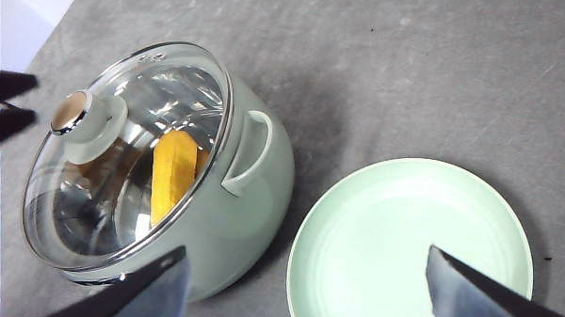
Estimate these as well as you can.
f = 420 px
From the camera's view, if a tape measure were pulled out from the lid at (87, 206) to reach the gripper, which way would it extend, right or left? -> right
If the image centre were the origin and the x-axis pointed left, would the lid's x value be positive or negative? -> positive
